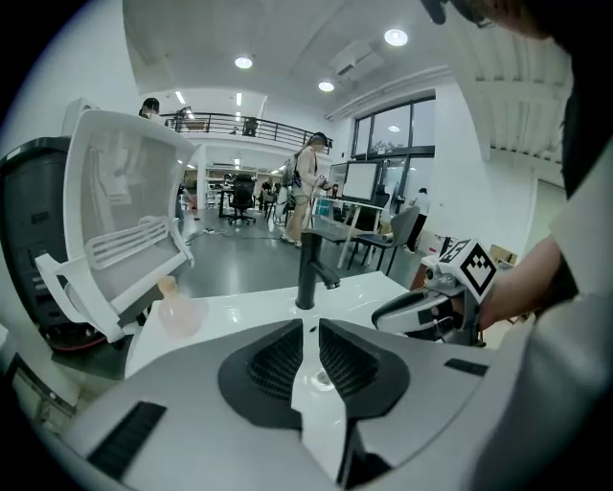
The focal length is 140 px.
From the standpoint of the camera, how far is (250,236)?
235.7cm

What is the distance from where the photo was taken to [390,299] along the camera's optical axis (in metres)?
0.393

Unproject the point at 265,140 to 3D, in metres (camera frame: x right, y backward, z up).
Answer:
(-1.656, -4.759, 4.159)

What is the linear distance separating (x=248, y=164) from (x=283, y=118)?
2.456 meters

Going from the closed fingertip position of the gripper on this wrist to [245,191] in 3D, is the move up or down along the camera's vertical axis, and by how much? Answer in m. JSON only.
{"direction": "up", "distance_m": 1.396}

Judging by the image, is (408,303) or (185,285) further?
(185,285)

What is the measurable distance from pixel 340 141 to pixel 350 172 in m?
5.540

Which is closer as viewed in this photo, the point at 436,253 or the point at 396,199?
the point at 436,253

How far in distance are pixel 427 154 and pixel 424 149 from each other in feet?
0.597

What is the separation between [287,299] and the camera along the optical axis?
1.136ft

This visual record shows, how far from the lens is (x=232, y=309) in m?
0.286

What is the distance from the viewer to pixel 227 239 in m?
2.099

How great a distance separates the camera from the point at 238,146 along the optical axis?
4.519m

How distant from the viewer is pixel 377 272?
1.744 feet

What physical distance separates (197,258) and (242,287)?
2.588 feet

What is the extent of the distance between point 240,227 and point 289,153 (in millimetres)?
4360

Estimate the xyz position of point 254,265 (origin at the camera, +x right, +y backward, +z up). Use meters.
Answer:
(-0.580, -1.493, -0.184)

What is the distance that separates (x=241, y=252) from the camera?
1.718 m

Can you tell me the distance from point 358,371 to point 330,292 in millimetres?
338

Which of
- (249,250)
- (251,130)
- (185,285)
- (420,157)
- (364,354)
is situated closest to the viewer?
(364,354)

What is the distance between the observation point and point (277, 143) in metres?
4.974

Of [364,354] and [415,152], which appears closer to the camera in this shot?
[364,354]

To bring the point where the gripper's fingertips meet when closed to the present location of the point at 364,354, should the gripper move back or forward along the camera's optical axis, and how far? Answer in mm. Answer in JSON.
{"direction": "back", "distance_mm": 45}

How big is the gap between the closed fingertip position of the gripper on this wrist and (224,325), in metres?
0.245

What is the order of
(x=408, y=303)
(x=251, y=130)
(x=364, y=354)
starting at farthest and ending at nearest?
(x=251, y=130) → (x=408, y=303) → (x=364, y=354)

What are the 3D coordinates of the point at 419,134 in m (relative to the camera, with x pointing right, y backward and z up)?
(3.183, -2.951, 3.273)

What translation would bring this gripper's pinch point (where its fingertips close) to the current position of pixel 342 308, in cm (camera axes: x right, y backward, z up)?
(7.7, -23.8, -10.0)
